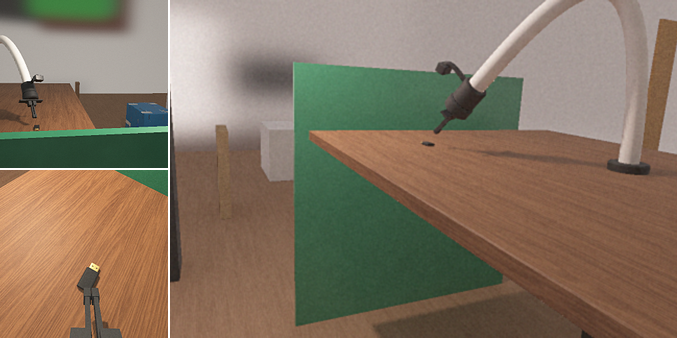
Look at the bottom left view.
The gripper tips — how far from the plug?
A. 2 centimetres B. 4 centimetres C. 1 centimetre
B. 4 centimetres

